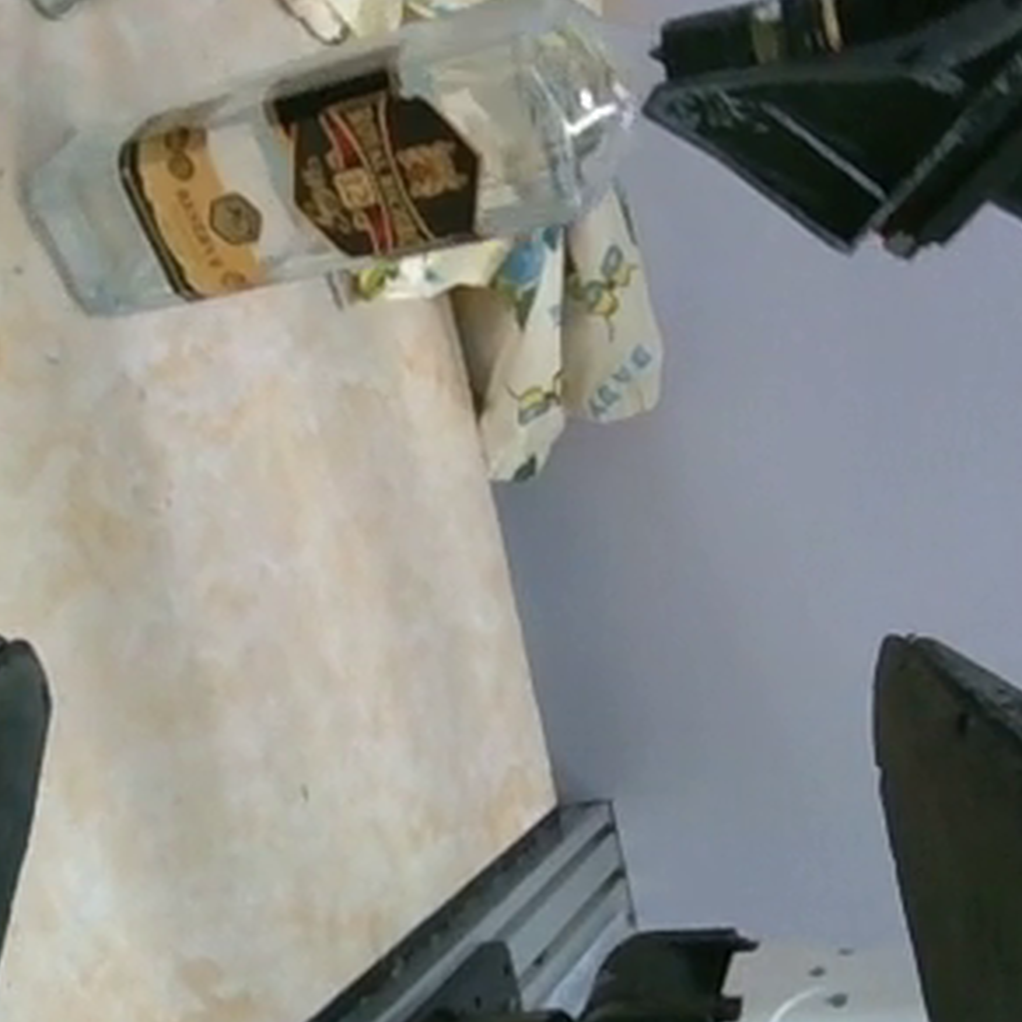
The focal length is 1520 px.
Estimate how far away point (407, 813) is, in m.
0.722
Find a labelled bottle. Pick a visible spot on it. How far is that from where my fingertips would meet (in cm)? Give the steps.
Where the fingertips would meet: pixel (452, 662), depth ≈ 14.9 cm
Labelled bottle: pixel (421, 141), depth ≈ 48.5 cm
Forward = object depth - fingertip depth = 48.5 - 14.9 = 33.6 cm
Right of the fingertips ≈ -1.0 cm
Down from the fingertips ≈ -12.3 cm
Straight-line distance = sqrt(forward^2 + right^2 + down^2) = sqrt(33.6^2 + (-1.0)^2 + (-12.3)^2) = 35.8 cm
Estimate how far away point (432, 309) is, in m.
0.874
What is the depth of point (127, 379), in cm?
58.1
